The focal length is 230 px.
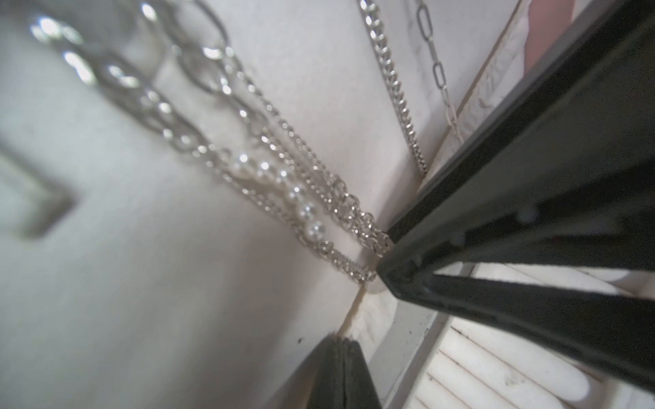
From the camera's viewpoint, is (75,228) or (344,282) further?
(344,282)

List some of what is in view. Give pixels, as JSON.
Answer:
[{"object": "pearl strand", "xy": [298, 197]}]

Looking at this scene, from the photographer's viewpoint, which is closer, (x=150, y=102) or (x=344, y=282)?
(x=150, y=102)

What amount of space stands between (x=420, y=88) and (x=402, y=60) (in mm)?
15

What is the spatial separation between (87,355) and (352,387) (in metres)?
0.06

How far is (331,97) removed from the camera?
63mm

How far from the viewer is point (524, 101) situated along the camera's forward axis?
0.05 meters

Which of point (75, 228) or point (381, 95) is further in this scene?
point (381, 95)

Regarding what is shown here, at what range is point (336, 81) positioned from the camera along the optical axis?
0.06m

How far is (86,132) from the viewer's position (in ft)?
0.12

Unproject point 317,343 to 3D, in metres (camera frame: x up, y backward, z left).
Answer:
(-0.049, -0.093, 0.007)

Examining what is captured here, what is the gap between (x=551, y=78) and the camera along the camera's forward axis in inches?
1.76

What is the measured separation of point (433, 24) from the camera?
80 millimetres

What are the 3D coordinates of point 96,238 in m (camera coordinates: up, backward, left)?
(-0.004, -0.040, 0.041)

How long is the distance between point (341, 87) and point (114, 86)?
0.159ft

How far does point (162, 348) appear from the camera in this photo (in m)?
0.05

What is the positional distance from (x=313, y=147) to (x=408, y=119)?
4.6 cm

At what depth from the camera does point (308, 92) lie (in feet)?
0.19
